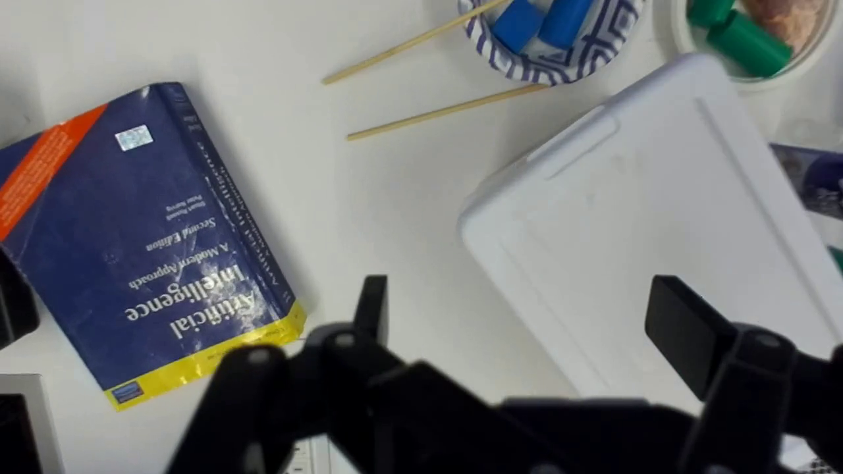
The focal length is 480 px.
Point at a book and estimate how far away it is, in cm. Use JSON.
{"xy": [135, 247], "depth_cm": 41.0}
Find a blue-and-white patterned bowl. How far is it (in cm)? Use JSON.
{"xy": [551, 66], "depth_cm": 40.1}
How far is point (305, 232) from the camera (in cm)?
46.0
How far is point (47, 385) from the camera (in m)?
0.494
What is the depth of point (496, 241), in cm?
33.6
